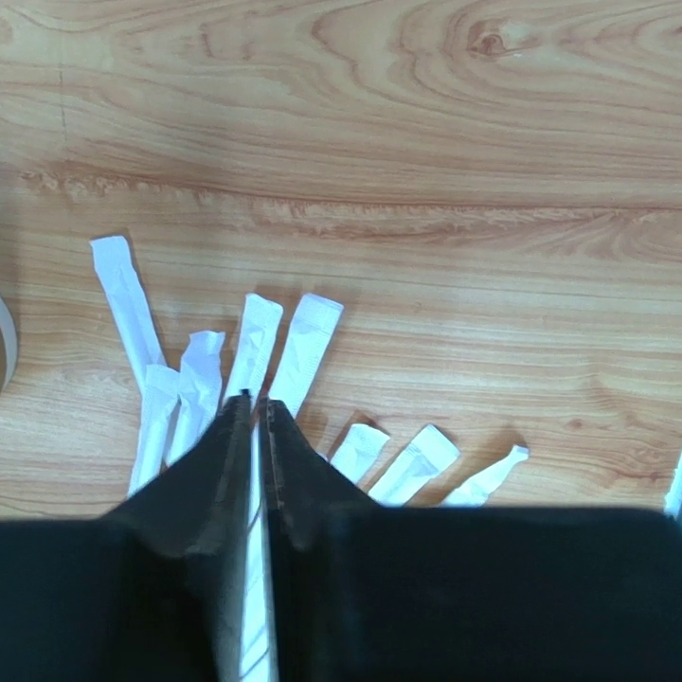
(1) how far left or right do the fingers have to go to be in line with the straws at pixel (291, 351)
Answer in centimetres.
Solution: For the straws at pixel (291, 351): 1.2 cm right.
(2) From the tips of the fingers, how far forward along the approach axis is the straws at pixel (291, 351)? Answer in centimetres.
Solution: Around 4.6 cm forward.
